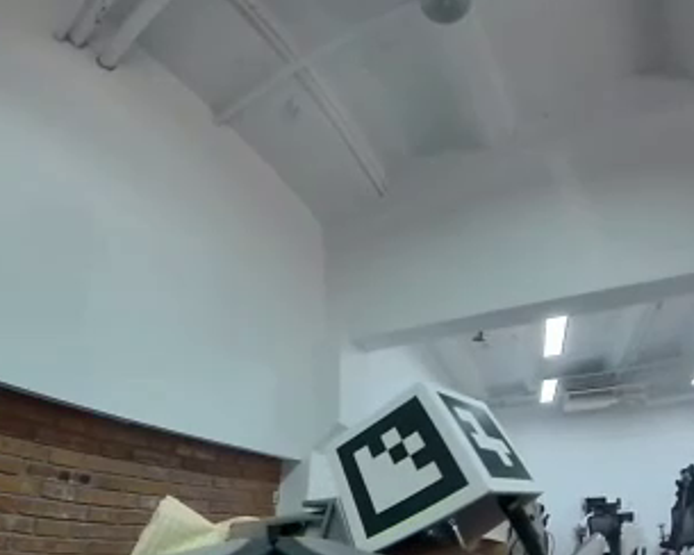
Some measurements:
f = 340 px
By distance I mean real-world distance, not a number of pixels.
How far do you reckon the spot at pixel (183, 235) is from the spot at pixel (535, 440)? My estimate is 22.9 ft.
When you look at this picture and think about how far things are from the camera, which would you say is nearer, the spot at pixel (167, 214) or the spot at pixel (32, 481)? The spot at pixel (32, 481), I think.
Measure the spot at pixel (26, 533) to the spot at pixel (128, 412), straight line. 1.7 ft
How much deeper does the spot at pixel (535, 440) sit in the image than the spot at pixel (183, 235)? 14.6 ft, approximately.
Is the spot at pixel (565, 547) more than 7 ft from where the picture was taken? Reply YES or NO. YES.
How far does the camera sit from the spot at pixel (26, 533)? 1.8 ft.
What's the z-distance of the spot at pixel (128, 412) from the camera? 3.0 ft from the camera.
